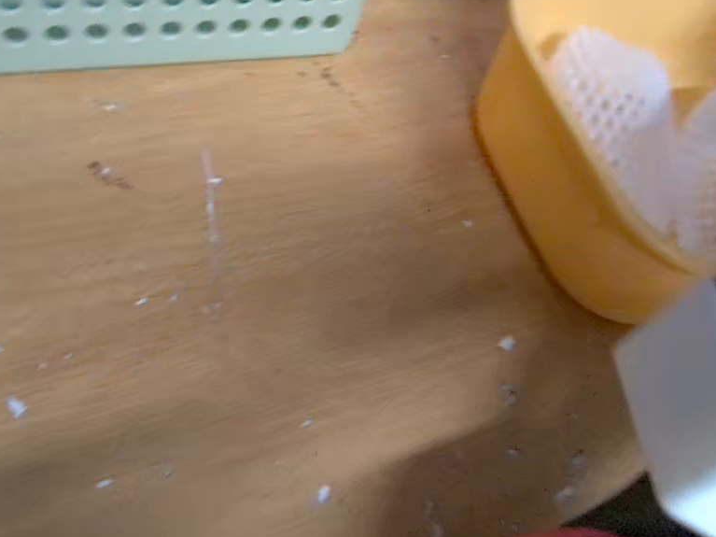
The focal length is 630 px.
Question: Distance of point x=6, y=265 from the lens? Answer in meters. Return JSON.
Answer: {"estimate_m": 0.224}

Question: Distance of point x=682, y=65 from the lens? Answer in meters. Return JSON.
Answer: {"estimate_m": 0.392}

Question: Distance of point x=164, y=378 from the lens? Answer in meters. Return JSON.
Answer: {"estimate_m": 0.222}

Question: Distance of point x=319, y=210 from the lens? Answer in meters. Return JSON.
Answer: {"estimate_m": 0.277}

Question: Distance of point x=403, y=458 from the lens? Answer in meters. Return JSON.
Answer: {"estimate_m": 0.235}

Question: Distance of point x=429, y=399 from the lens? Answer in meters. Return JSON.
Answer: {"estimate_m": 0.250}

